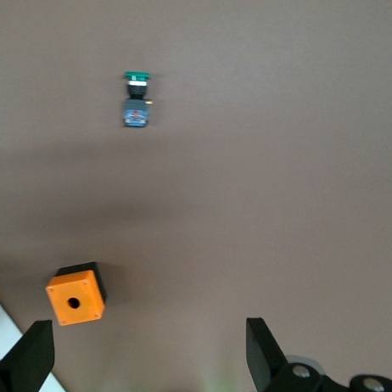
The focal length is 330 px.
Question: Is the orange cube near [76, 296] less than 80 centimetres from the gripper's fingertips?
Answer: yes

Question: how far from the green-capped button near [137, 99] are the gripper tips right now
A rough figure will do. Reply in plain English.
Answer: Approximately 39 centimetres.

